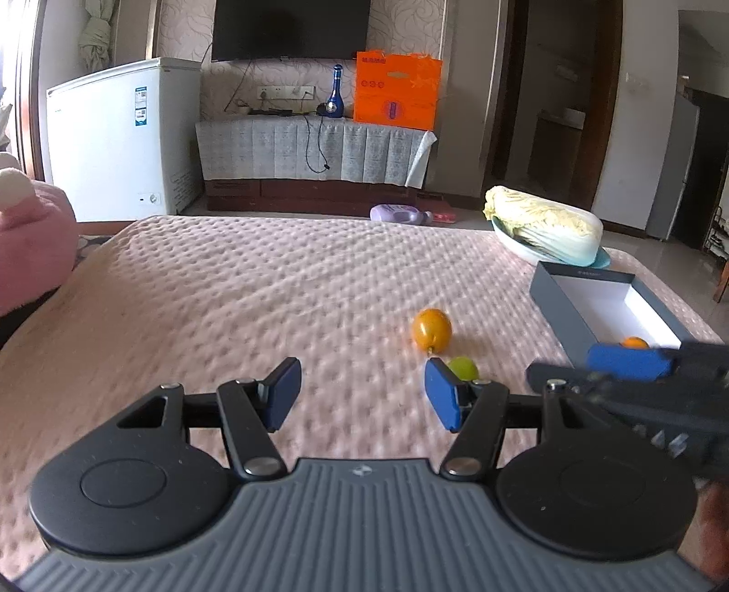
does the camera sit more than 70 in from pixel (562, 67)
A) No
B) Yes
B
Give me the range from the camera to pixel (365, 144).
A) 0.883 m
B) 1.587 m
B
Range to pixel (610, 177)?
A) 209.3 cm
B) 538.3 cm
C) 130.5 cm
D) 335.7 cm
A
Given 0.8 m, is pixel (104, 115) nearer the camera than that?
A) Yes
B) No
B
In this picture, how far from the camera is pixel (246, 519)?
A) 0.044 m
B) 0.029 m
A
